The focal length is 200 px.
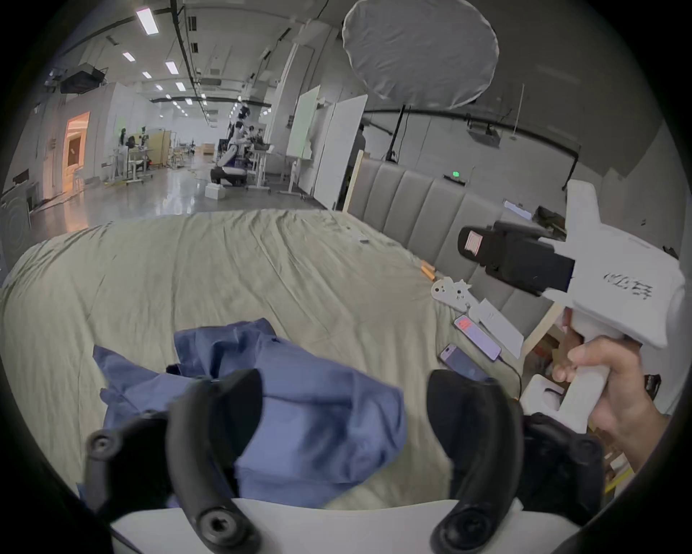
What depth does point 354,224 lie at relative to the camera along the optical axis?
102.5cm

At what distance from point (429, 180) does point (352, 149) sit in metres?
2.029

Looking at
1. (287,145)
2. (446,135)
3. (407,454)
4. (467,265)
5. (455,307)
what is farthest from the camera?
(446,135)

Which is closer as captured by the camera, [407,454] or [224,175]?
[407,454]

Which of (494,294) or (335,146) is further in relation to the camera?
(335,146)

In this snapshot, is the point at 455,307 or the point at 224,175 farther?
the point at 224,175

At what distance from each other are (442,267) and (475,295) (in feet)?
0.582

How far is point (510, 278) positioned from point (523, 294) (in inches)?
22.62

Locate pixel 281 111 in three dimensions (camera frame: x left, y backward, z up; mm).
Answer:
(1719, -4092, 4422)

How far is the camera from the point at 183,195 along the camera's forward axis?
2391mm

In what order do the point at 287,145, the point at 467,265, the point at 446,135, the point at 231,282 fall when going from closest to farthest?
the point at 231,282, the point at 467,265, the point at 287,145, the point at 446,135

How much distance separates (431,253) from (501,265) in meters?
0.685

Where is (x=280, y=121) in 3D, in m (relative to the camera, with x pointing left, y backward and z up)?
(1.739, -4.234, 4.167)

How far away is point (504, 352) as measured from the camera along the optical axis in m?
0.436

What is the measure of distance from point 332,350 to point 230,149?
4.077 m

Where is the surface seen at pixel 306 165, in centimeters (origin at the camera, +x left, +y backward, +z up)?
(78.1, -358.0, 220.8)

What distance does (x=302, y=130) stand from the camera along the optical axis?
3135mm

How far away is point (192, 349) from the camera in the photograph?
233 millimetres

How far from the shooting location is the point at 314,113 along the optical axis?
2947 mm

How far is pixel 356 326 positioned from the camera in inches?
16.58

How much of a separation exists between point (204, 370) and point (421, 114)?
371.55 inches

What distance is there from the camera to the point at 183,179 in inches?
128.51

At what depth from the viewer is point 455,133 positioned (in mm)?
5348
